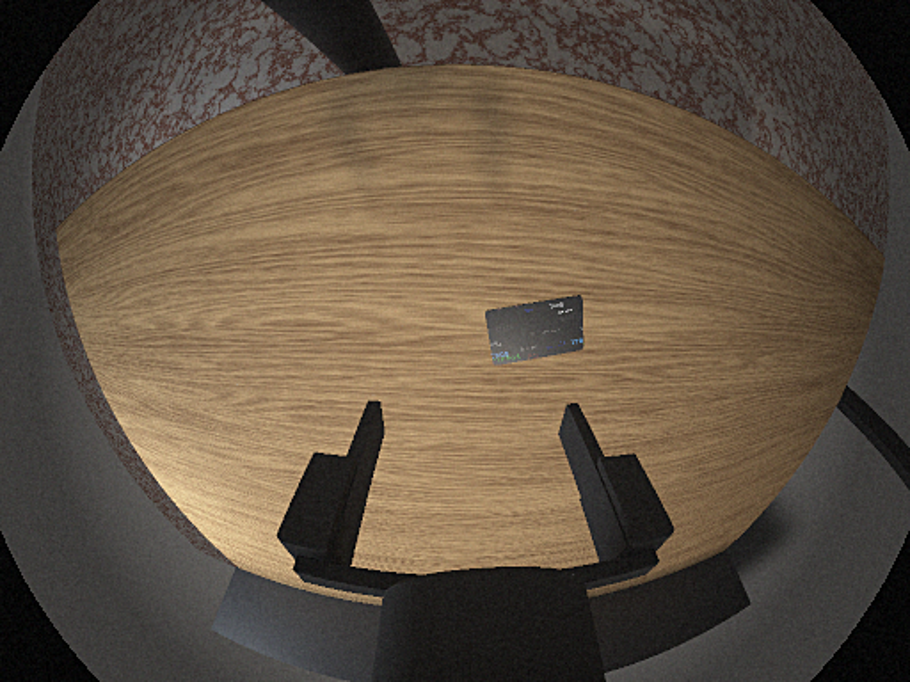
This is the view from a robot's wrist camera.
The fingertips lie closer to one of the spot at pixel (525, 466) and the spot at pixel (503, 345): the spot at pixel (503, 345).
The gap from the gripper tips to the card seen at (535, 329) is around fourteen centimetres.
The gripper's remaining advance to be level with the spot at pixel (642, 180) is thirteen centimetres.
